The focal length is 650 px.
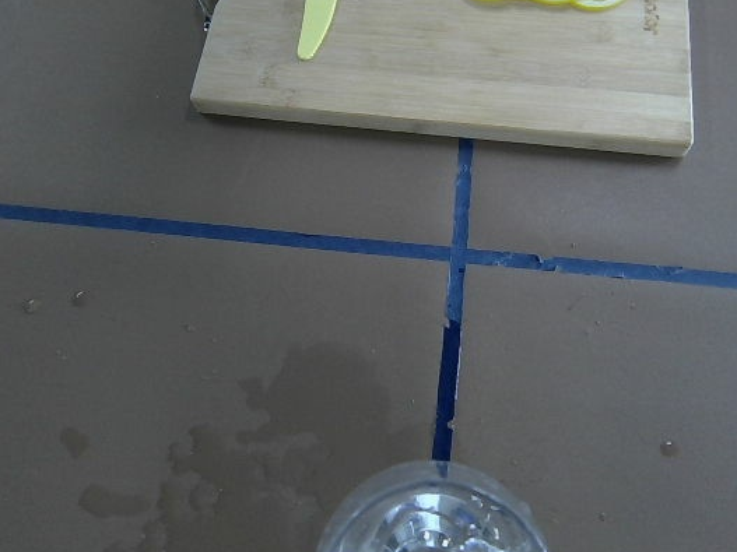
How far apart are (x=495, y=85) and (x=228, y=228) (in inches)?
7.84

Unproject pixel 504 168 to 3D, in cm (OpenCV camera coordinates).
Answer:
(8.9, -7.1, 42.1)

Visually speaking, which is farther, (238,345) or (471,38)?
(471,38)

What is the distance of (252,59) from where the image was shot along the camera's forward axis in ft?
1.450

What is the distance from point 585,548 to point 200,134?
1.144 ft

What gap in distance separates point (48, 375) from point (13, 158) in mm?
157

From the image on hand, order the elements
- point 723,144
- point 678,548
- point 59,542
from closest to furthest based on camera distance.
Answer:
point 678,548, point 59,542, point 723,144

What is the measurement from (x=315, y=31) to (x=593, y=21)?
192 mm

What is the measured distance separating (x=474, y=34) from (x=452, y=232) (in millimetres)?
143

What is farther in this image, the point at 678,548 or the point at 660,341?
the point at 660,341

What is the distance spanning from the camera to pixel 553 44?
430 millimetres

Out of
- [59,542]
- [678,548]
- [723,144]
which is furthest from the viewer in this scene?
[723,144]

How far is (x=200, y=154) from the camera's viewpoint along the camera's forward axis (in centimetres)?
43.9

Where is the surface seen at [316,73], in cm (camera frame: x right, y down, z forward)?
(-3.5, -13.7, 43.5)

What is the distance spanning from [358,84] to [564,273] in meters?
0.183

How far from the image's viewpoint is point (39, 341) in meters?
0.406

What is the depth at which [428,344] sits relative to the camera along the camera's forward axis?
0.387m

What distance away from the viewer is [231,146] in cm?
44.0

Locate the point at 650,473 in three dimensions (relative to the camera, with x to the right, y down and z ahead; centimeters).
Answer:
(15.6, 10.9, 35.5)

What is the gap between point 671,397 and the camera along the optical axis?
0.367 metres

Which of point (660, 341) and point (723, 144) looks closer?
point (660, 341)

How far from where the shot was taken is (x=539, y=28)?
0.435 metres

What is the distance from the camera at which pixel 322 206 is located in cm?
42.1
